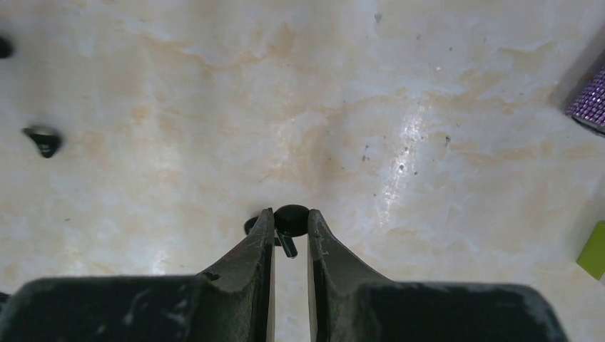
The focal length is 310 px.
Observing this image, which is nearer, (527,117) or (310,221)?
(310,221)

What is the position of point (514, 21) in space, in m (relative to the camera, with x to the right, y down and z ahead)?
(0.116, -0.083, 0.167)

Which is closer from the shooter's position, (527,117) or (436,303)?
(436,303)

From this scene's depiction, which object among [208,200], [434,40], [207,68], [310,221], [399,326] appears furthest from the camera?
[208,200]

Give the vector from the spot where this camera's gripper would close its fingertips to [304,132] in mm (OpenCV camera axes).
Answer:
(5, -47, 54)

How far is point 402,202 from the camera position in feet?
0.684

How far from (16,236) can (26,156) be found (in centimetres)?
8.1

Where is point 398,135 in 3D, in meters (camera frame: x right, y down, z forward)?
(0.060, -0.024, 0.195)

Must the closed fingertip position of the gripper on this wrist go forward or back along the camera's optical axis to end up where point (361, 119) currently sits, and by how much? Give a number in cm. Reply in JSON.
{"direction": "forward", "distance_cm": 4.6}

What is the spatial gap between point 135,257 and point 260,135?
0.154 m

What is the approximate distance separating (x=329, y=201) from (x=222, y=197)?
0.078 m

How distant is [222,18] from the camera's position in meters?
0.188

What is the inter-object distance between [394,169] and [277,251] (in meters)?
0.105

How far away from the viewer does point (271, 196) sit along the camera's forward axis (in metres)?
0.221

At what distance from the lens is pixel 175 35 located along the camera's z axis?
7.68 inches

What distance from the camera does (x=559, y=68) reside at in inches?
6.74

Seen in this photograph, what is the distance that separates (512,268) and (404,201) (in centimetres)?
9.0

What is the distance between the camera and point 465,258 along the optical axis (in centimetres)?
21.5

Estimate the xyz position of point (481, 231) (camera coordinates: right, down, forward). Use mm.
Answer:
(121, 39, 207)

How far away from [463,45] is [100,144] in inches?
9.98

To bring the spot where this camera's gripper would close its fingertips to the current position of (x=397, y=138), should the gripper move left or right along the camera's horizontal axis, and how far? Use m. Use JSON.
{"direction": "right", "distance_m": 0.064}

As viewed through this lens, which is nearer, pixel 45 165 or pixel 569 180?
pixel 569 180

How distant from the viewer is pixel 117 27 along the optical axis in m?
0.199

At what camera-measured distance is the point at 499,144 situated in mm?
188

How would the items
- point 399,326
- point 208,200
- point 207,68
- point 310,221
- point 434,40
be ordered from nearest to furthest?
point 399,326 < point 310,221 < point 434,40 < point 207,68 < point 208,200

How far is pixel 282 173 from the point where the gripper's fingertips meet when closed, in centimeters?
6.9

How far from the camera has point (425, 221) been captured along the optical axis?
21.0cm
